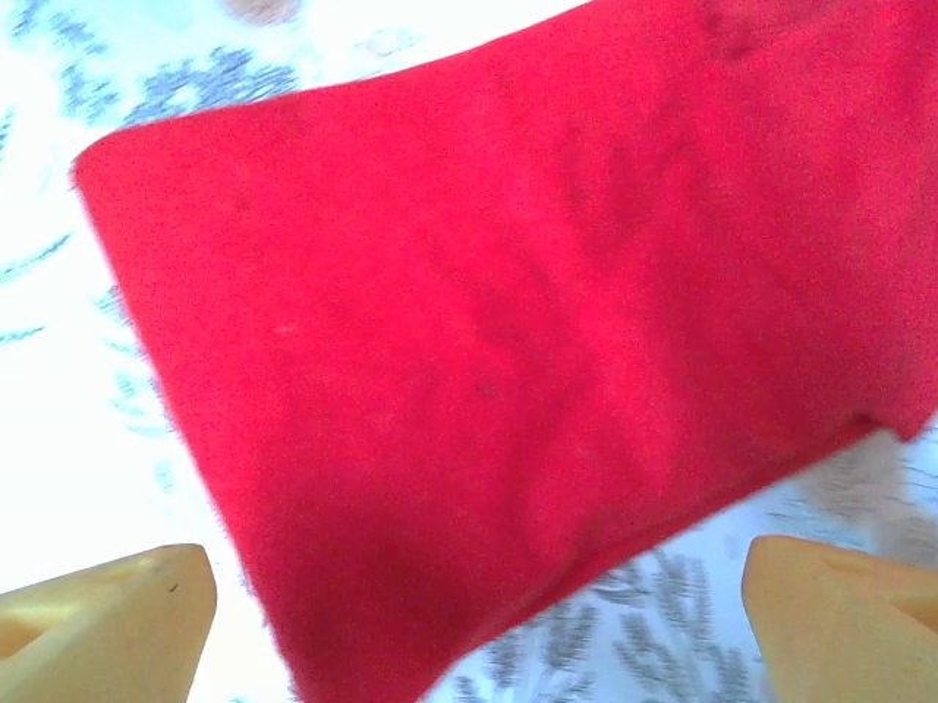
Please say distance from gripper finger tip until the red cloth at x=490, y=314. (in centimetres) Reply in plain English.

The gap between the jaw tips and the red cloth at x=490, y=314 is about 7.8 cm.

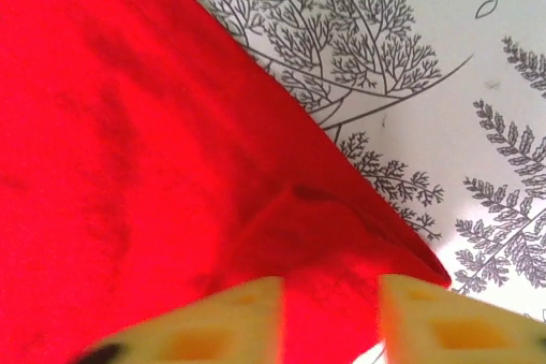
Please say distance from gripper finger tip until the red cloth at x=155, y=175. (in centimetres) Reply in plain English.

The gap between the jaw tips and the red cloth at x=155, y=175 is about 6.1 cm.

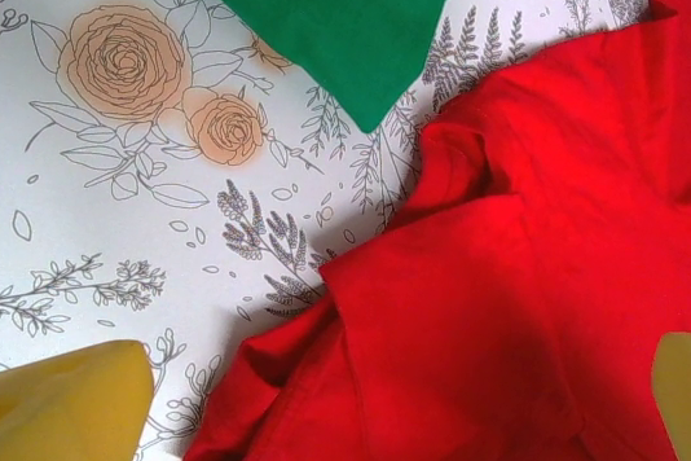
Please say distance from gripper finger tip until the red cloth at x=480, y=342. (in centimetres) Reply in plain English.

The gap between the jaw tips and the red cloth at x=480, y=342 is about 18.0 cm.

